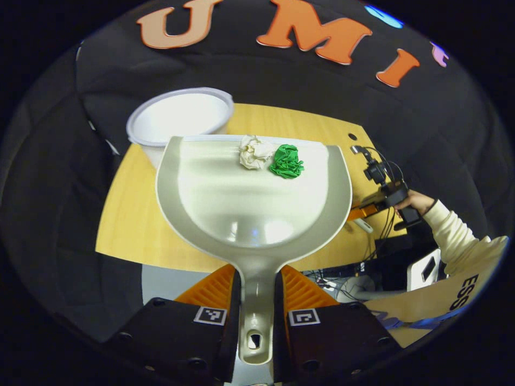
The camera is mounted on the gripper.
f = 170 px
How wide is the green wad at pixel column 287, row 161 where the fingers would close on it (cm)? 3.5 cm
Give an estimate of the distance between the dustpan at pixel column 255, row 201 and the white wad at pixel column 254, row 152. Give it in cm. 5.4 cm
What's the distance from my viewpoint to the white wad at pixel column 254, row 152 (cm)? 16.0 cm
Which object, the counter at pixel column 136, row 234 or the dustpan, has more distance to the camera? The counter
